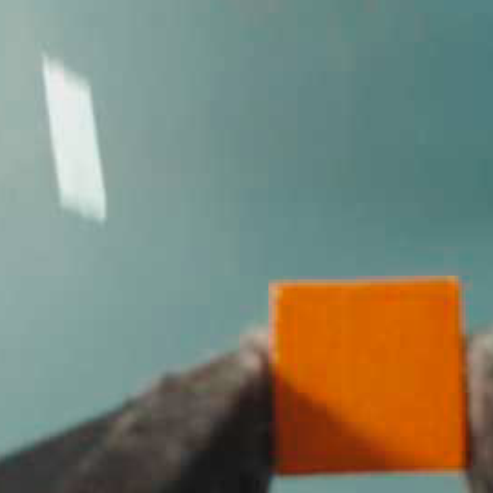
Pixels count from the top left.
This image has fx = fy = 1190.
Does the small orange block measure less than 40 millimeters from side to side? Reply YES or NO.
YES
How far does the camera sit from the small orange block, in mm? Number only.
146
